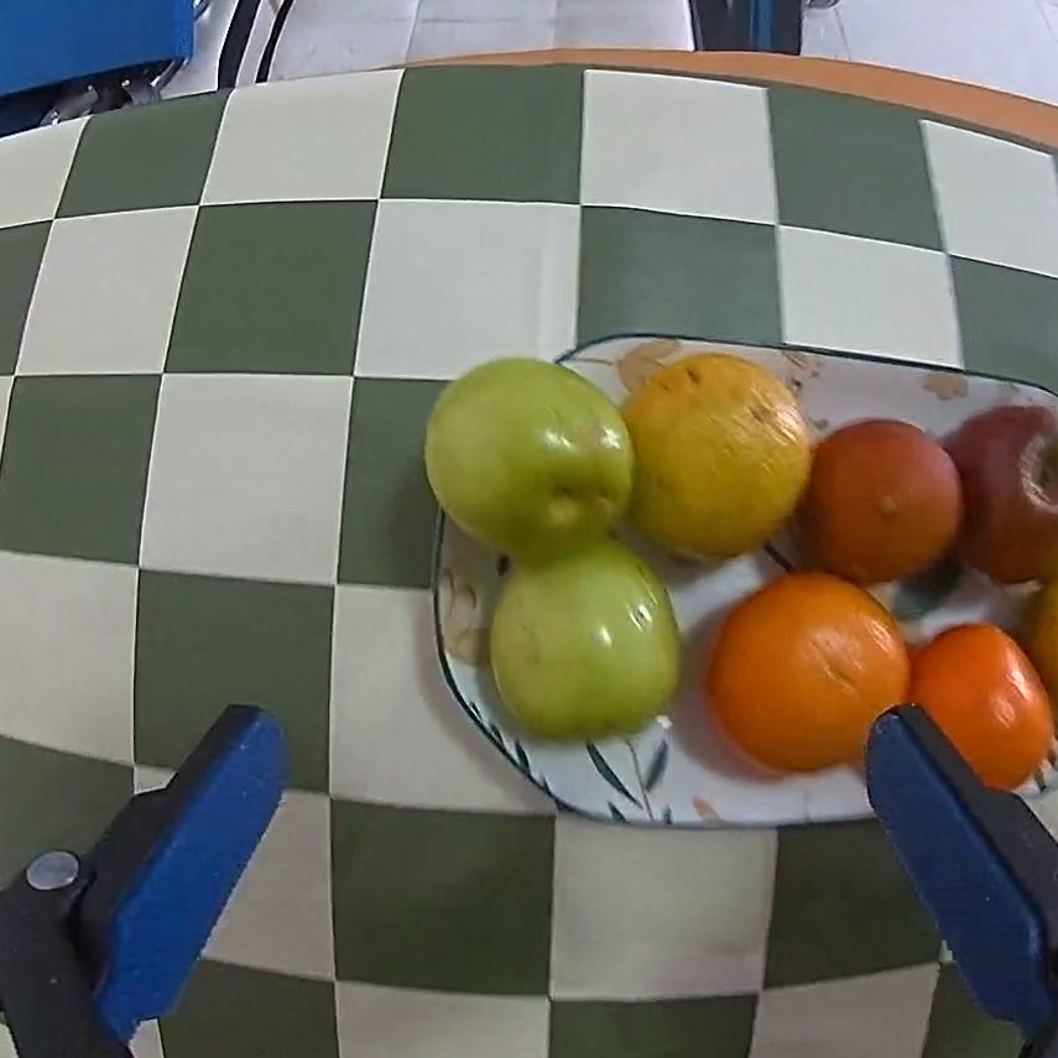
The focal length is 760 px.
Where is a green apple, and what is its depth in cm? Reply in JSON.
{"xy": [527, 454], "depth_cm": 18.6}
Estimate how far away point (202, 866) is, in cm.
8.4
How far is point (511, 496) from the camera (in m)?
0.188
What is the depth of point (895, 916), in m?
0.247
